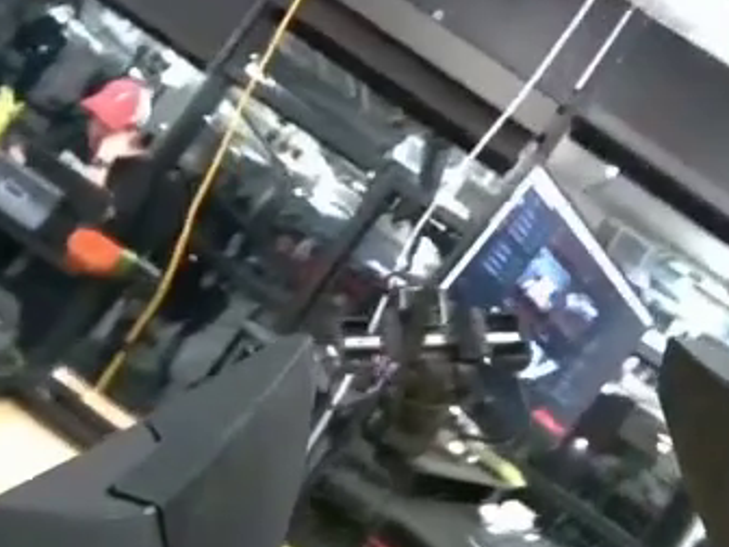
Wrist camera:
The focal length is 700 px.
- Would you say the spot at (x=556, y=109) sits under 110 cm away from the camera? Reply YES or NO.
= NO
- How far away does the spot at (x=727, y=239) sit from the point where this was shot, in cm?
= 258.8
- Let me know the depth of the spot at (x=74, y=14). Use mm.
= 2543
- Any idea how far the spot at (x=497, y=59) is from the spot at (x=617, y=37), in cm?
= 47.6
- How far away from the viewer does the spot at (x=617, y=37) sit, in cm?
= 260.7
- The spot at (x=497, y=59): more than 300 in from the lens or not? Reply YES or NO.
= NO
